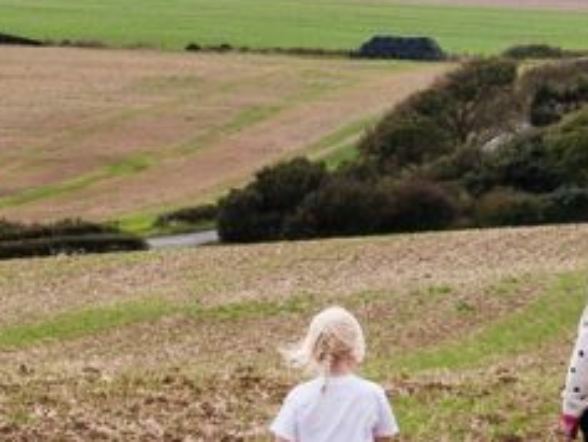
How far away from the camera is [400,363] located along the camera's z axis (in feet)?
120

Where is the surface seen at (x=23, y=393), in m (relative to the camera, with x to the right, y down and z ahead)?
(-2.45, 1.61, 20.33)

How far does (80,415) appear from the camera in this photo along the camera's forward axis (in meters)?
18.7

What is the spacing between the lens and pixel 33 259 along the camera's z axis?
57.8 meters

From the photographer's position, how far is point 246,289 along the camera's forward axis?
46815 mm

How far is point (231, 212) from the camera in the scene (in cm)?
7540

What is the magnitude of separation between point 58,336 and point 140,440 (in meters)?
23.3

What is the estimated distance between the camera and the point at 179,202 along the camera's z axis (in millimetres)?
81780

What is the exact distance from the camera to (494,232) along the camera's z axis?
59.2 m

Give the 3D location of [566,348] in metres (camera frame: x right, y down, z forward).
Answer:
(4.84, 2.28, 37.45)

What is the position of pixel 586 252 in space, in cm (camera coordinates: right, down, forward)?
(725, 75, 5221)

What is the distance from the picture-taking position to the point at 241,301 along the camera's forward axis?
1729 inches

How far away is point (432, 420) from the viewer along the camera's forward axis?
19.5 meters

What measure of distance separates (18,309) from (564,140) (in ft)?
127
